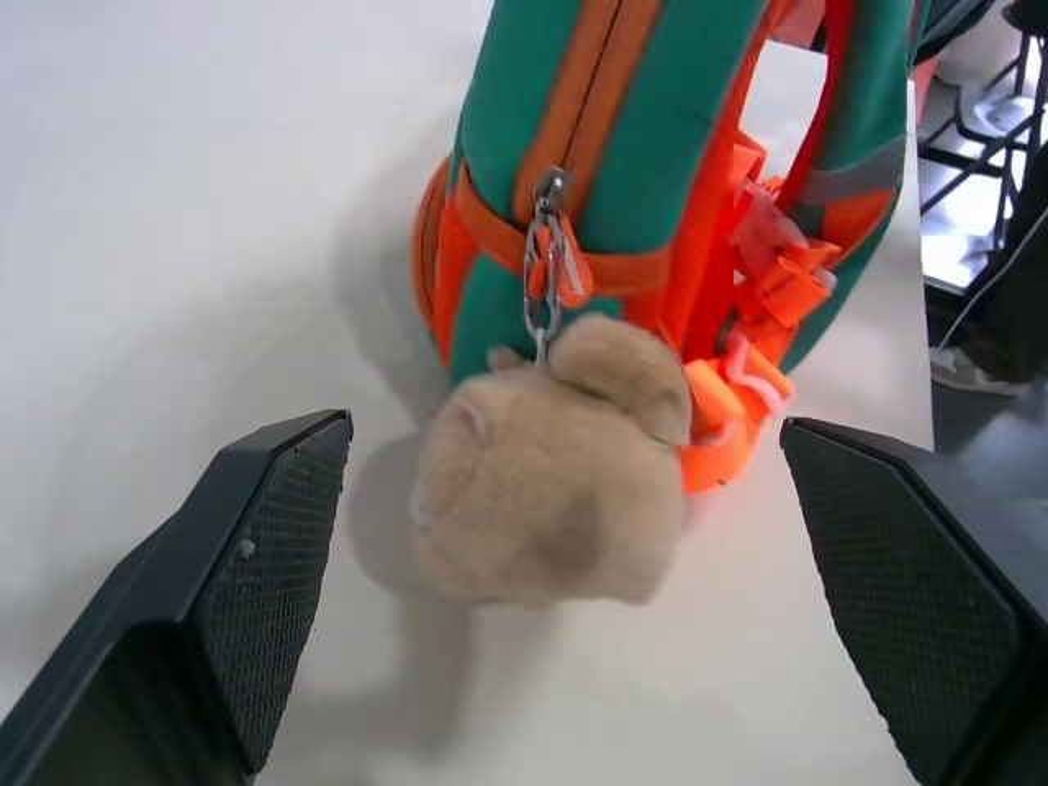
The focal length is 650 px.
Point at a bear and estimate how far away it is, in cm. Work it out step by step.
Pixel: (551, 465)
Edges: (541, 604), (561, 331)
Span in the image = √((561 - 541)² + (604 - 331)²) = 274 px
True span ≈ 6.2 cm
Depth = focal length · true span / span in the image = 650 · 6.2 / 274 = 14.7 cm
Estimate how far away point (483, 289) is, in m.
0.178
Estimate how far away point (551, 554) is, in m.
0.137
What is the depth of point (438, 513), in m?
0.140
